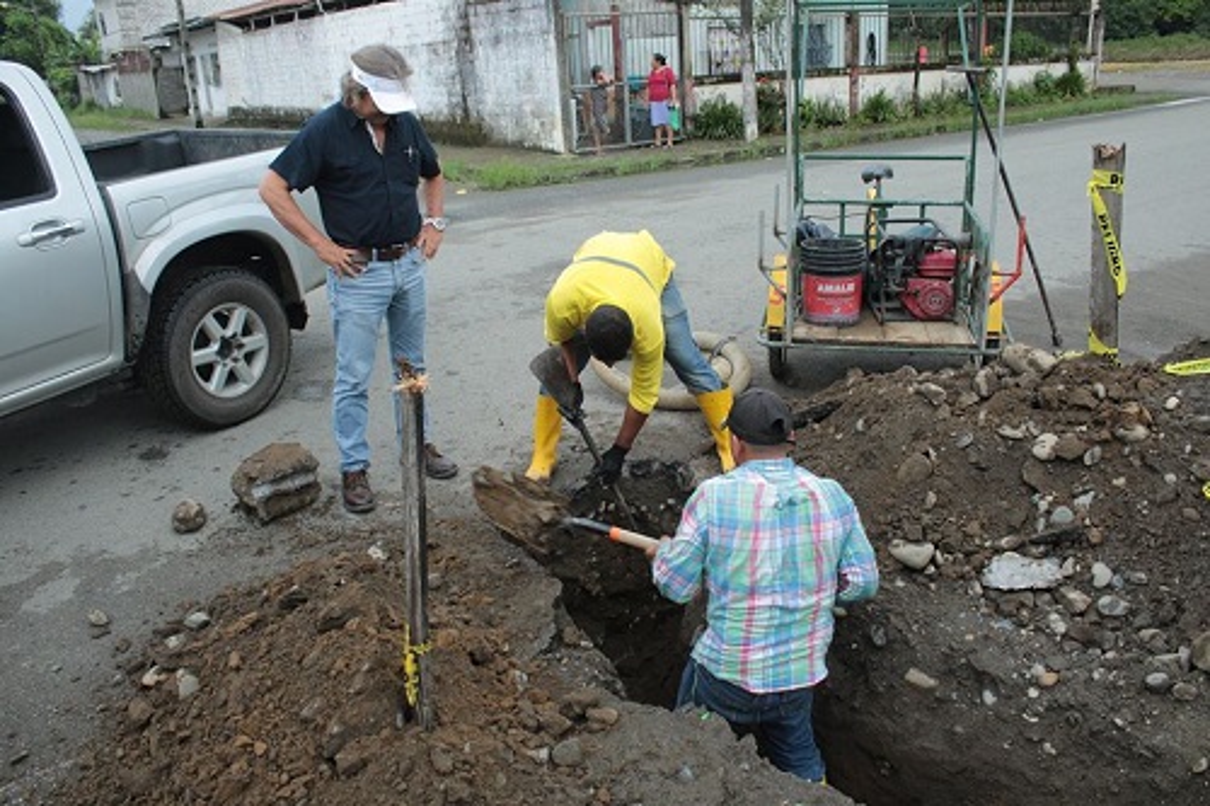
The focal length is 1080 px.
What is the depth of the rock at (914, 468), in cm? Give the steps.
Opposite edges: (898, 467), (933, 467)
Physical span ≈ 15.6 cm
Span in pixels = 933 - 898 = 35 px
Distance = focal length · physical span / span in pixels = 1080 · 15.6 / 35 = 481.4 cm
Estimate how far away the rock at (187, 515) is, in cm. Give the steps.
Opposite edges: (171, 517), (207, 517)
Physical span ≈ 17.5 cm
Span in pixels = 207 - 171 = 36 px
Distance = focal length · physical span / span in pixels = 1080 · 17.5 / 36 = 525.0 cm
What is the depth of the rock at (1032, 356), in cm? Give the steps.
Opposite edges: (1001, 349), (1054, 366)
Physical span ≈ 28.0 cm
Span in pixels = √((1054 - 1001)² + (366 - 349)²) = 56 px
Distance = focal length · physical span / span in pixels = 1080 · 28.0 / 56 = 540.0 cm
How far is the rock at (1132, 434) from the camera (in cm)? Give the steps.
Opposite edges: (1116, 437), (1149, 430)
Physical span ≈ 14.7 cm
Span in pixels = √((1149 - 1116)² + (437 - 430)²) = 34 px
Distance = focal length · physical span / span in pixels = 1080 · 14.7 / 34 = 466.9 cm
